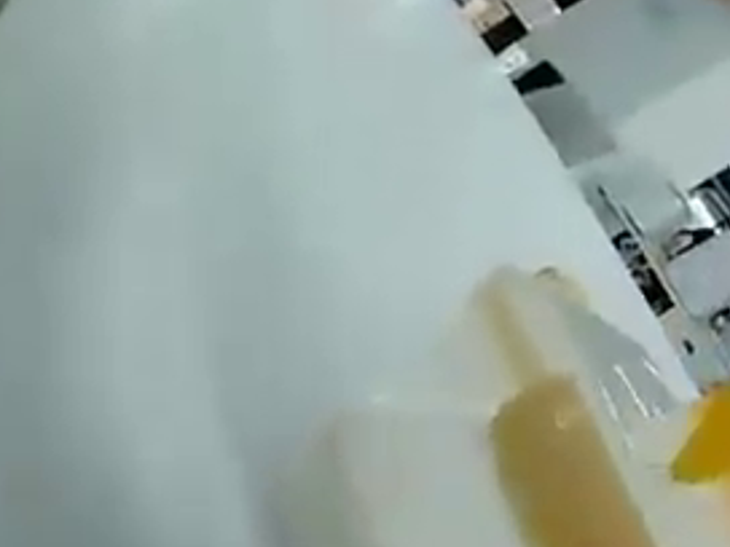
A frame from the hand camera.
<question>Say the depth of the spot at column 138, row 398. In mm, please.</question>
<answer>The spot at column 138, row 398 sits about 136 millimeters away.</answer>
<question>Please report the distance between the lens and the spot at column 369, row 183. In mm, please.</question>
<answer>The camera is 329 millimeters from the spot at column 369, row 183.</answer>
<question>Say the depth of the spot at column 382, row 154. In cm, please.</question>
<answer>The camera is 37.7 centimeters from the spot at column 382, row 154.</answer>
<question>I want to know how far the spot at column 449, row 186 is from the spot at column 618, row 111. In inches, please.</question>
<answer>The distance is about 104.6 inches.</answer>
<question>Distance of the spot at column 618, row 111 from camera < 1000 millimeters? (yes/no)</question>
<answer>No</answer>
